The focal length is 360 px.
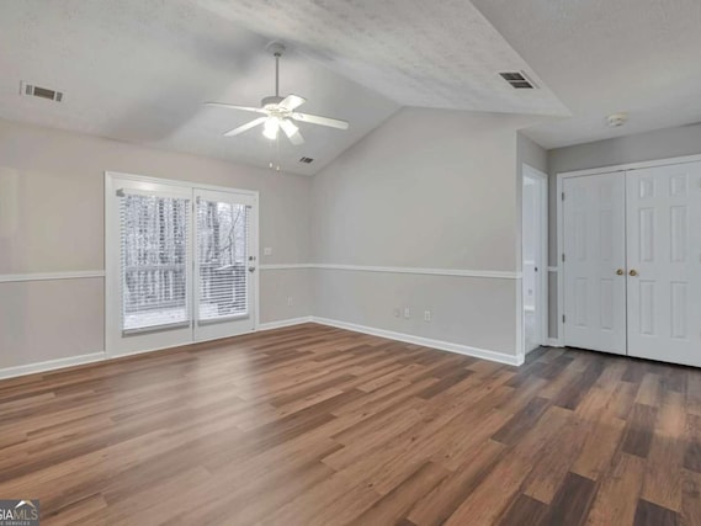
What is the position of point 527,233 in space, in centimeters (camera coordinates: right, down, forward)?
(291, -48, 593)

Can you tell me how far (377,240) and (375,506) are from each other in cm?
382

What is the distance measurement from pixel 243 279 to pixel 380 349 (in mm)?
2314

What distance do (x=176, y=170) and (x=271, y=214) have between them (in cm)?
150

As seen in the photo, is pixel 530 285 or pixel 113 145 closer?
pixel 113 145

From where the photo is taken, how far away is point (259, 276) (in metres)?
5.61

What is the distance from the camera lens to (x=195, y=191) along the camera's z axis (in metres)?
4.89

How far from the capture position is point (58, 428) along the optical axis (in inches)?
102

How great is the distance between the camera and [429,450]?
7.40ft

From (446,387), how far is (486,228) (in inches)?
72.3

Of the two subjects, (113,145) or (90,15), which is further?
(113,145)

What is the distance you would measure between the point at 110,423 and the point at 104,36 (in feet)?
9.64

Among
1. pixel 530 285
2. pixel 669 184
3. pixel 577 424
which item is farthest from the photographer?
pixel 530 285

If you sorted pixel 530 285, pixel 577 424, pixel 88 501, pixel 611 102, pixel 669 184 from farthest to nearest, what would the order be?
pixel 530 285 → pixel 669 184 → pixel 611 102 → pixel 577 424 → pixel 88 501

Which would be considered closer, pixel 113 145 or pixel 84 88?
pixel 84 88

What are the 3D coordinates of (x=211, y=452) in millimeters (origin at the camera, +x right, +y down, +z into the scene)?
(-856, 1168, 2253)

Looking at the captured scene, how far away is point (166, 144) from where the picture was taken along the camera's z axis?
4.54 metres

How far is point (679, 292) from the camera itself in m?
3.74

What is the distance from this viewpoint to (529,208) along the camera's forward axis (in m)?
5.25

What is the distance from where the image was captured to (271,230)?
577cm

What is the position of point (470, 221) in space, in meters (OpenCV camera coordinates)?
(1.39, -0.49, 4.22)

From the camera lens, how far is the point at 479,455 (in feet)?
7.22

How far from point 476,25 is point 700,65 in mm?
1626
